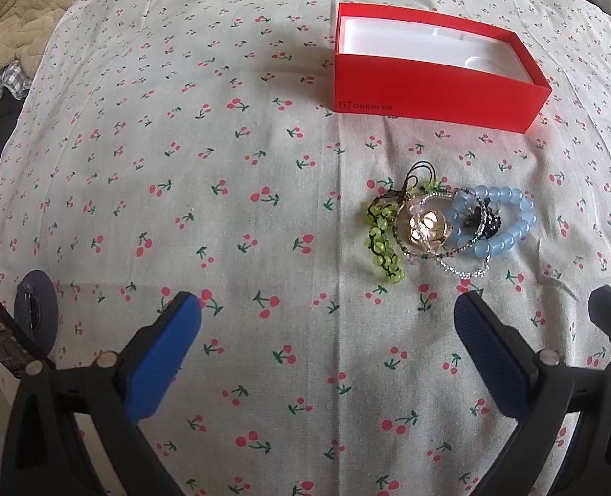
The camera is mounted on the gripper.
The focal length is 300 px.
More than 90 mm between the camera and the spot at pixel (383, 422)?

yes

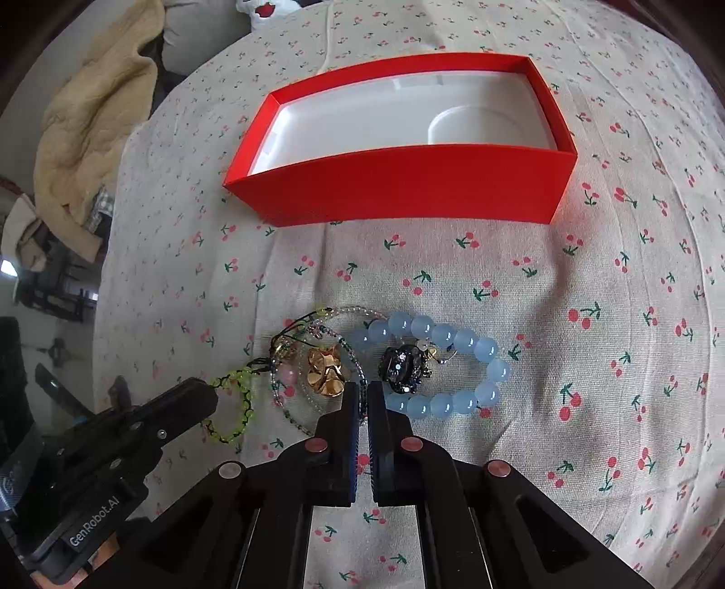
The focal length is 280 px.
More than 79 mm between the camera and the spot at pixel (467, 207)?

yes

